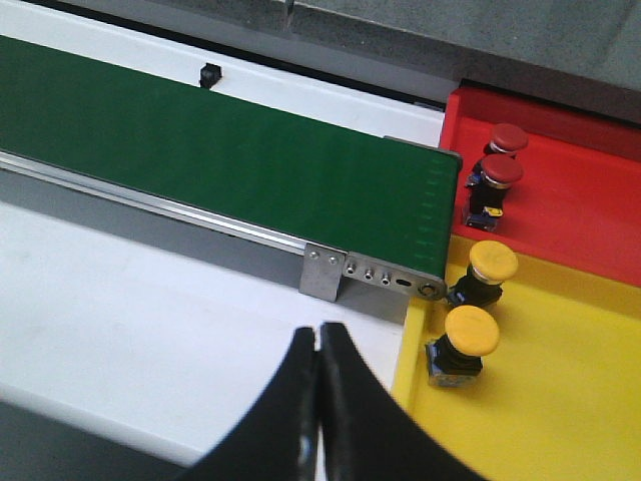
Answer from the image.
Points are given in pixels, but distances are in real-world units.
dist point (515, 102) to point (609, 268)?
8.9 inches
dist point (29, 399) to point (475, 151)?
20.0 inches
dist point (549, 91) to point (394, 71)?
7.2 inches
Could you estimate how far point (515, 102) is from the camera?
23.7 inches
